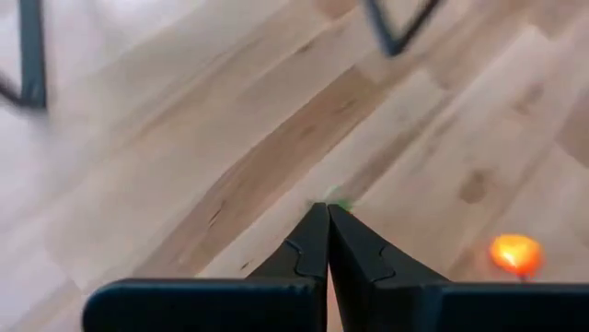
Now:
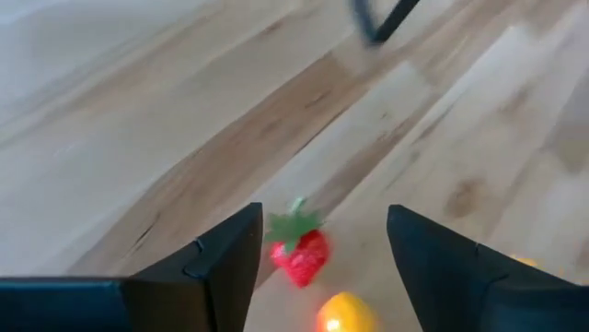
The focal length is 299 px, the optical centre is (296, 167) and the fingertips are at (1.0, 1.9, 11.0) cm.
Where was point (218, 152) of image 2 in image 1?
[267, 152]
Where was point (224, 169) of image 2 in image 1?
[272, 165]
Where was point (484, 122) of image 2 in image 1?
[496, 119]
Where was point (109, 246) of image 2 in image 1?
[188, 228]
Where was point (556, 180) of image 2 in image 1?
[566, 169]
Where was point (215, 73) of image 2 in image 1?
[261, 89]
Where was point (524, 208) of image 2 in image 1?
[533, 195]
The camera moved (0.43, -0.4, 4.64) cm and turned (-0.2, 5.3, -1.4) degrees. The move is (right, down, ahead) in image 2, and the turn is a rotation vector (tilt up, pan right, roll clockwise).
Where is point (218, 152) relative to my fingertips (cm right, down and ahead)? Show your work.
In image 1: (267, 152)
Lens distortion: small
Without the rotation = (267, 152) rotated by (0.2, -5.3, 1.4) degrees = (239, 150)
Parallax in x = 239 - 218 = 21 px
Pixels from centre = 239 - 296 = -57 px
Depth = (focal length · move right - pixels from centre · move ahead) / parallax = (299 · 0.43 - (-57) · 4.64) / 21 = (128.57 - (-264.48)) / 21 = 393.05 / 21 = 18.7 cm
Right of the camera = (x - centre x) · depth / focal length = (218 - 296) · 18.7 / 299 = -4.9 cm
Down from the camera = (y - centre y) · depth / focal length = (152 - 167) · 18.7 / 299 = -0.9 cm
From the fingertips = (right, down, depth) - fingertips = (-4.9, -0.9, 18.7) - (1.0, 1.9, 11.0) = (-5.9, -2.8, 7.7) cm
Would the fingertips close on that exact spot? no
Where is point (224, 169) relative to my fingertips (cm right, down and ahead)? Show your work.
In image 1: (272, 165)
Lens distortion: small
Without the rotation = (272, 165) rotated by (0.2, -5.3, 1.4) degrees = (244, 163)
Parallax in x = 244 - 224 = 20 px
Pixels from centre = 244 - 296 = -52 px
Depth = (focal length · move right - pixels from centre · move ahead) / parallax = (299 · 0.43 - (-52) · 4.64) / 20 = (128.57 - (-241.28)) / 20 = 369.85 / 20 = 18.5 cm
Right of the camera = (x - centre x) · depth / focal length = (224 - 296) · 18.5 / 299 = -4.5 cm
Down from the camera = (y - centre y) · depth / focal length = (169 - 167) · 18.5 / 299 = 0.1 cm
From the fingertips = (right, down, depth) - fingertips = (-4.5, 0.1, 18.5) - (1.0, 1.9, 11.0) = (-5.5, -1.8, 7.5) cm
Would the fingertips close on that exact spot? no
